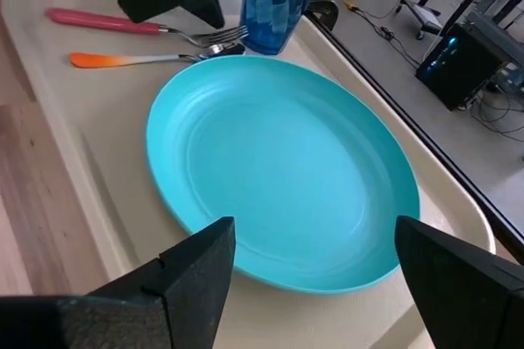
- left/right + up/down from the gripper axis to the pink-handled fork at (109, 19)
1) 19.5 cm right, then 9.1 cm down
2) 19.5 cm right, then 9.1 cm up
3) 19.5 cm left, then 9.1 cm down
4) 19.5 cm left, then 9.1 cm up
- 4)
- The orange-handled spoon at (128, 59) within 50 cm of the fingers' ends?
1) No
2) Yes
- 2)
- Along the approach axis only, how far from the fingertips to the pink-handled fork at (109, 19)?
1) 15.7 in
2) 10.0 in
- 2)
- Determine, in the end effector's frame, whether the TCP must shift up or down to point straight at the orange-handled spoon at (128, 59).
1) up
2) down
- 1)
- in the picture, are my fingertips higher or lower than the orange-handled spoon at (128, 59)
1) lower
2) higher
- 1)
